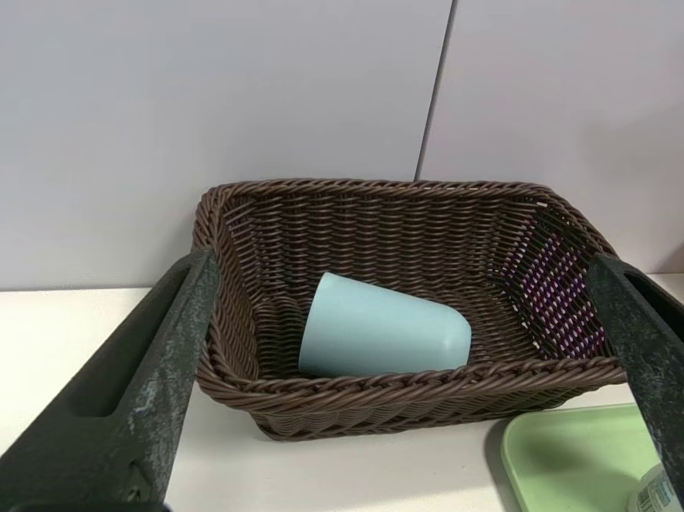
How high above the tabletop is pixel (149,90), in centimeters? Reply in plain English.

Measured up from the tabletop, pixel (149,90) is at 17.3 centimeters.

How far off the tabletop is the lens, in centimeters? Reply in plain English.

The lens's height over the tabletop is 30.2 centimeters.

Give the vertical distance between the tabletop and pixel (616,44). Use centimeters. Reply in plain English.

Pixel (616,44) is 22.5 centimeters above the tabletop.

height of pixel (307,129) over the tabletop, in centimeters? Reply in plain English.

Measured up from the tabletop, pixel (307,129) is at 15.0 centimeters.

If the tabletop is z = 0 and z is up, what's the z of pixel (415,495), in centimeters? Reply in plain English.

Measured up from the tabletop, pixel (415,495) is at 0.0 centimeters.

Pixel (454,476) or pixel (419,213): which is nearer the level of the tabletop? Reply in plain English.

Of pixel (454,476) and pixel (419,213), pixel (454,476) is lower.

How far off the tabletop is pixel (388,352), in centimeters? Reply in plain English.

Measured up from the tabletop, pixel (388,352) is at 7.0 centimeters.

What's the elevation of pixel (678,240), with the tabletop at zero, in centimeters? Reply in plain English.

Measured up from the tabletop, pixel (678,240) is at 4.4 centimeters.

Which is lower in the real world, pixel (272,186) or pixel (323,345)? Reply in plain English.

The one that's lower is pixel (323,345).

